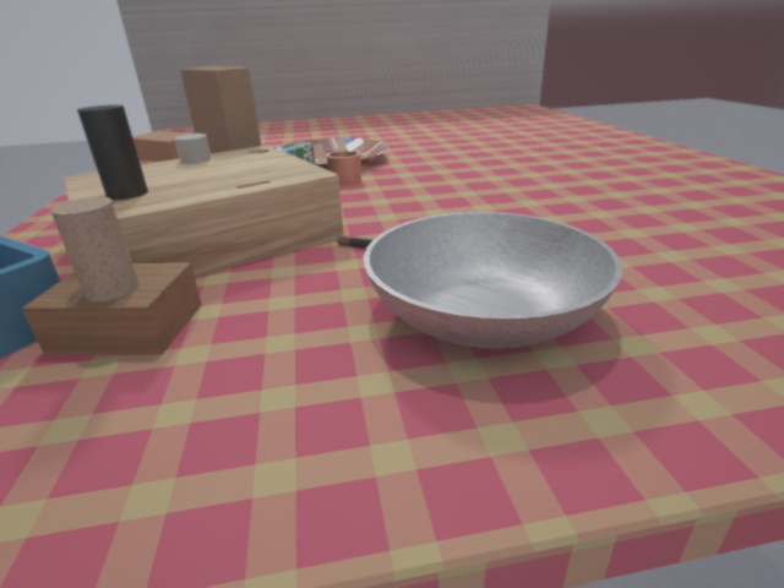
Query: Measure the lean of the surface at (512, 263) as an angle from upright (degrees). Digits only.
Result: 50
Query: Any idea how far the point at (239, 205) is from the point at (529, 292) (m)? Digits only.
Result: 0.211
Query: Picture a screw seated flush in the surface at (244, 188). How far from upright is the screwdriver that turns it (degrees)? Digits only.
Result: 2
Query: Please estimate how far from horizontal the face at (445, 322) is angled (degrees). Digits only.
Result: 71
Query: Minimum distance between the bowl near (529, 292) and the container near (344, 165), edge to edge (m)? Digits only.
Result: 0.235
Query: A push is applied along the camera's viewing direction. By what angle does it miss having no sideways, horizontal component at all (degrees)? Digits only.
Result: 61
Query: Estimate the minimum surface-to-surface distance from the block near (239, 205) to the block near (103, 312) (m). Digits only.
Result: 0.006
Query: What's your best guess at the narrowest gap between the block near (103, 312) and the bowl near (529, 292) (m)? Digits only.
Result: 0.110
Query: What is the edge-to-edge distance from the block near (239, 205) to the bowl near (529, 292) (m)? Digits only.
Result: 0.094
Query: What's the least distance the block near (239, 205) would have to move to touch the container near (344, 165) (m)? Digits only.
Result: 0.066
